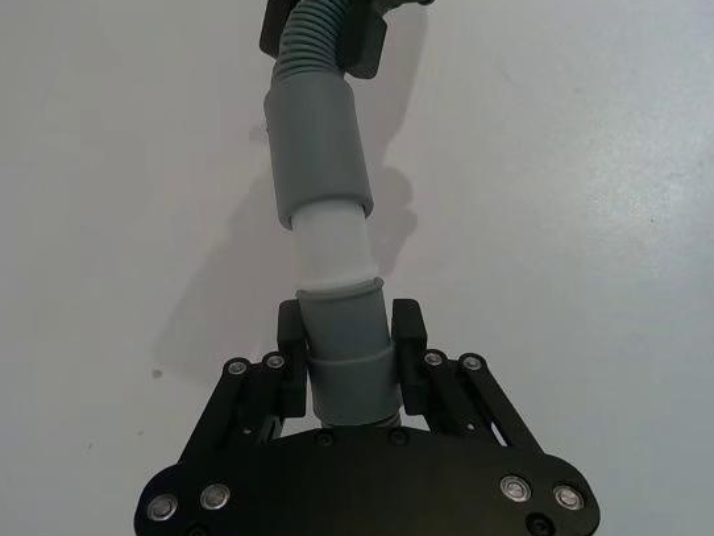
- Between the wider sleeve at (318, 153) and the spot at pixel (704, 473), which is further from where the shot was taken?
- The spot at pixel (704, 473).
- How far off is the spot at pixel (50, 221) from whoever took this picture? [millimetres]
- 276 millimetres.
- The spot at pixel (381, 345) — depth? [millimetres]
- 155 millimetres.
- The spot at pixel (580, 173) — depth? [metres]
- 0.239 metres.
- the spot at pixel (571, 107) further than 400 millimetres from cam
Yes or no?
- No.
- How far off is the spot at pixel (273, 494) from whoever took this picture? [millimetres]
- 99 millimetres.
